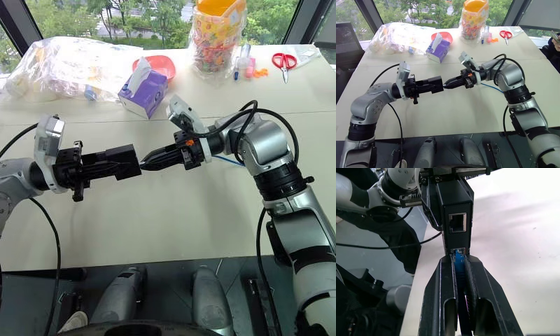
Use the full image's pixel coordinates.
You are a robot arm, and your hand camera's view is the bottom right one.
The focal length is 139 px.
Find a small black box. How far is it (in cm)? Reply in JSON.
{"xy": [455, 217], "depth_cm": 9.1}
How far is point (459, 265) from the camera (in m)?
0.085
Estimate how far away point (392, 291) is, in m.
0.401
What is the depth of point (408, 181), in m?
0.239
